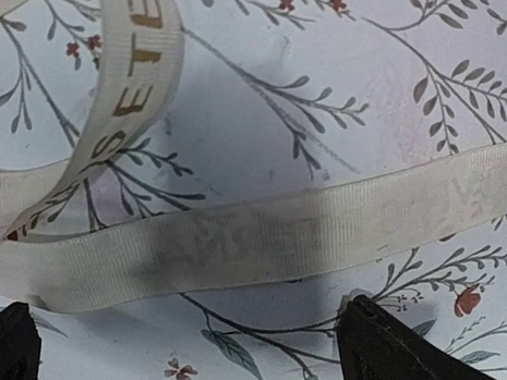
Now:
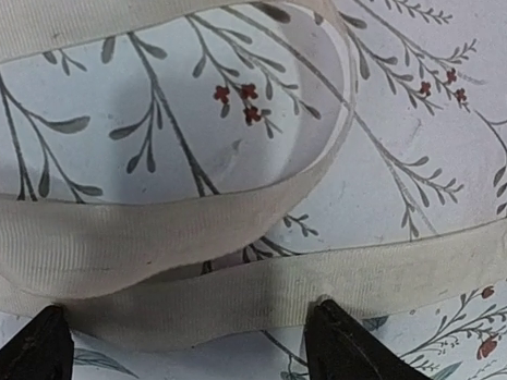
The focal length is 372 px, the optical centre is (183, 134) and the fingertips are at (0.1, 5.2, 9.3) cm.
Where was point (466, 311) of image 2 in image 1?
[420, 258]
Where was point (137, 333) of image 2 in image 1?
[50, 294]
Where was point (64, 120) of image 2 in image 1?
out of view
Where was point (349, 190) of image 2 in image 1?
[216, 122]
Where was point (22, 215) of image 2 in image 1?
out of view
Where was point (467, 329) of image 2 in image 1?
[429, 279]
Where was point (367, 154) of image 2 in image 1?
[228, 81]
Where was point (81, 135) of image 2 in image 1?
out of view
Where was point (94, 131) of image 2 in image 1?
out of view
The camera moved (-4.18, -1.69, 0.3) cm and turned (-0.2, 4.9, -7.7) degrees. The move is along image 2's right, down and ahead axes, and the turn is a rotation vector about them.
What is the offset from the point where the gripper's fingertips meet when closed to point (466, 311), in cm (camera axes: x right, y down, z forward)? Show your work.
Same point in image 1: (420, 258)
Lens distortion: too large to triangulate
Estimated depth ≈ 9.3 cm
Right of the camera ≈ 9.8 cm
Down from the camera ≈ 6.2 cm
From the fingertips = (right, down, depth) - fingertips = (9.8, 6.2, 9.3) - (0.1, 5.2, 9.3) = (9.7, 1.0, 0.0) cm
Between the fingers? no
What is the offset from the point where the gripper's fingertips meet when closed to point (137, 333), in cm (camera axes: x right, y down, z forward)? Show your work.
Same point in image 1: (50, 294)
Lens distortion: too large to triangulate
Estimated depth ≈ 9.6 cm
Right of the camera ≈ -1.3 cm
Down from the camera ≈ 5.7 cm
From the fingertips = (right, down, depth) - fingertips = (-1.3, 5.7, 9.6) - (0.1, 5.2, 9.3) = (-1.4, 0.5, 0.3) cm
Between the fingers? yes
